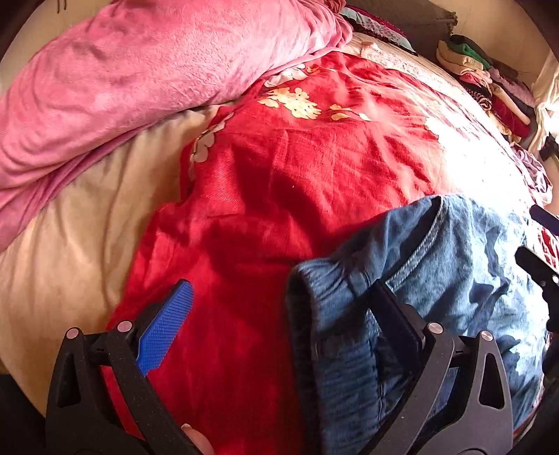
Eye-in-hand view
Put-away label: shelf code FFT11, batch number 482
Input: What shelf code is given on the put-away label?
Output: FFT11
Input: Does the spot at (307, 315) appear closer to the camera than the spot at (424, 168) in this picture? (Y/N)
Output: Y
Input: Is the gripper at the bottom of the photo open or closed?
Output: The gripper is open.
Input: I'd like the distance from the camera to the denim at (454, 265). [inches]
Output: Approximately 4.3 inches
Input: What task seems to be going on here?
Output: Handling or folding laundry
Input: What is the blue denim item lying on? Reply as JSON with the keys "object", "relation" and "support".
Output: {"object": "blue denim item", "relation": "on", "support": "red floral fabric"}
